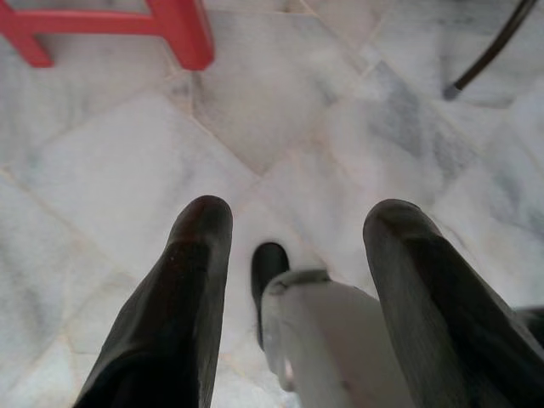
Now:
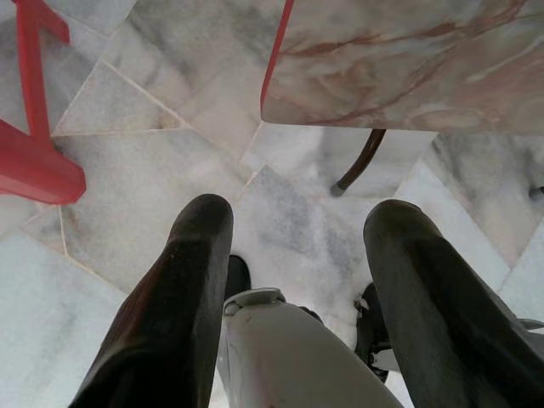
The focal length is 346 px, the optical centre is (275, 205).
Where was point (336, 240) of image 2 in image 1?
[443, 142]
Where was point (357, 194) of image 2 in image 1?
[469, 101]
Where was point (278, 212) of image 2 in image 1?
[389, 107]
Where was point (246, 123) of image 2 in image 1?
[368, 17]
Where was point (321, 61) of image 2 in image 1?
out of view
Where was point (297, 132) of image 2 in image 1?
[416, 32]
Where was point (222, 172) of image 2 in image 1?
[340, 61]
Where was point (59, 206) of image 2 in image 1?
[189, 72]
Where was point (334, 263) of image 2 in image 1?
[438, 165]
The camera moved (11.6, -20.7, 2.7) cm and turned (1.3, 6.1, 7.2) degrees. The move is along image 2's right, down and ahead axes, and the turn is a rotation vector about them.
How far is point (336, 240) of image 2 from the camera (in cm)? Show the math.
In image 1: (443, 142)
Lens distortion: small
Without the rotation = (443, 142) rotated by (-1.3, -6.1, -7.2) degrees = (391, 135)
Parallax in y = 135 - 240 = -105 px
Pixels from centre = 135 - 205 = -70 px
Depth = (focal length × move down - pixels from centre × move ahead) / parallax = (346 × (-20.7) - (-70) × 2.7) / (-105) = (-7162.2 - (-189)) / (-105) = -6973.2 / (-105) = 66.4 cm
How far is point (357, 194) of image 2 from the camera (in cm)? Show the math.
In image 1: (469, 101)
Lens distortion: small
Without the rotation = (469, 101) rotated by (-1.3, -6.1, -7.2) degrees = (409, 94)
Parallax in y = 94 - 194 = -100 px
Pixels from centre = 94 - 205 = -111 px
Depth = (focal length × move down - pixels from centre × move ahead) / parallax = (346 × (-20.7) - (-111) × 2.7) / (-100) = (-7162.2 - (-299.7)) / (-100) = -6862.5 / (-100) = 68.6 cm
